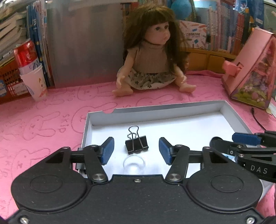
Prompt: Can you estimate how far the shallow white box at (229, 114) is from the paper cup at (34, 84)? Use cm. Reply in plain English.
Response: Looks like 50.4 cm.

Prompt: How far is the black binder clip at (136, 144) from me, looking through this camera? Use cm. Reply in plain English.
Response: About 19.3 cm.

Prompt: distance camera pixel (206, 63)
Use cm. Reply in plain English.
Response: Around 42.0 cm.

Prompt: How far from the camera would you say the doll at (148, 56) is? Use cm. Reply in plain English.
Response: I'd say 30.8 cm.

